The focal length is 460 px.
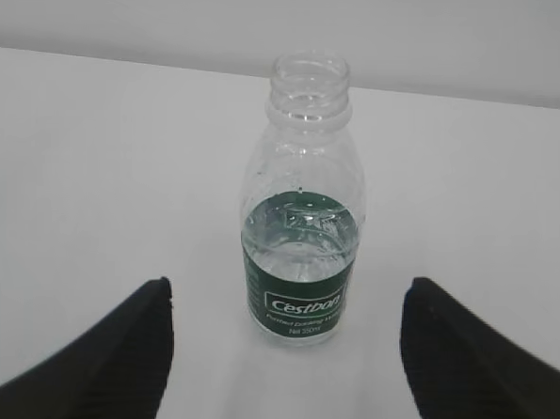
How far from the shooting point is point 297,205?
19.5 centimetres

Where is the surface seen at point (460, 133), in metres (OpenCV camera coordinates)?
(0.167, -0.070, 0.423)

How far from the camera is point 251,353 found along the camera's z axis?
281mm

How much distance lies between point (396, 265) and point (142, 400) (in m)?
0.253

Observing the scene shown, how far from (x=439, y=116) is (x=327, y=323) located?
10.76 inches

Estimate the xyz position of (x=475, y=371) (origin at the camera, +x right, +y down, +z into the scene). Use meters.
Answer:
(0.034, 0.028, 0.081)

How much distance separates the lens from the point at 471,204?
362mm

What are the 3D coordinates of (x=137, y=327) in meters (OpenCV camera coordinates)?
(-0.029, 0.024, 0.095)

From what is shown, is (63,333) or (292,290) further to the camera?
(63,333)

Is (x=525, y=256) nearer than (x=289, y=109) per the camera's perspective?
No

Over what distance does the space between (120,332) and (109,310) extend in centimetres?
23.1

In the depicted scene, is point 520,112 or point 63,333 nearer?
point 63,333

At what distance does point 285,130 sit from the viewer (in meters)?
0.177

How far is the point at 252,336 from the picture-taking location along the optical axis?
0.289 m

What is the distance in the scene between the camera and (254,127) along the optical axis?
1.423ft

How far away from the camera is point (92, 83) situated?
0.484m

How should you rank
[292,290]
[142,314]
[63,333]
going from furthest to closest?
1. [63,333]
2. [292,290]
3. [142,314]

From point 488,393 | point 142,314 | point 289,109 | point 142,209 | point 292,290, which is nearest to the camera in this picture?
point 488,393

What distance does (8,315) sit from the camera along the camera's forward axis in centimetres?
30.2

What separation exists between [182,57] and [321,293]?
39.0 cm

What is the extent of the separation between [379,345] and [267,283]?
98 millimetres

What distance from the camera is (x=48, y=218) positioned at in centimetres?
35.9

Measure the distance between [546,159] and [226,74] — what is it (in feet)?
1.053
